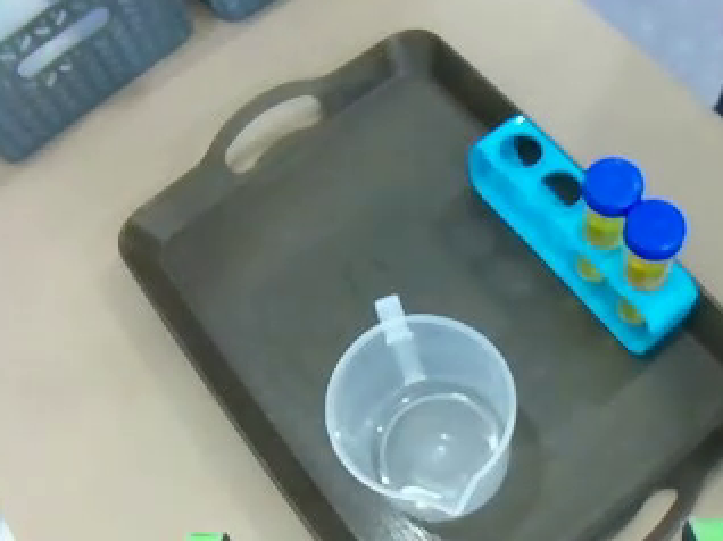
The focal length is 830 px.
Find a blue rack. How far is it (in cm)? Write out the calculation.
Location: (524, 176)
Edge pixels: (483, 137), (674, 328)
Span in pixels = sqrt((674 - 483)**2 + (328 - 137)**2) = 270 px
Physical span ~ 17.3 cm
Depth = focal length * physical span / span in pixels = 830 * 17.3 / 270 = 53.2 cm
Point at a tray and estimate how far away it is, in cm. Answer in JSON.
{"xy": [267, 262], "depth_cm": 57.2}
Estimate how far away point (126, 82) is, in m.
0.65
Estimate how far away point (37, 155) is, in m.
0.63
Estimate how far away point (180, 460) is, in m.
0.53
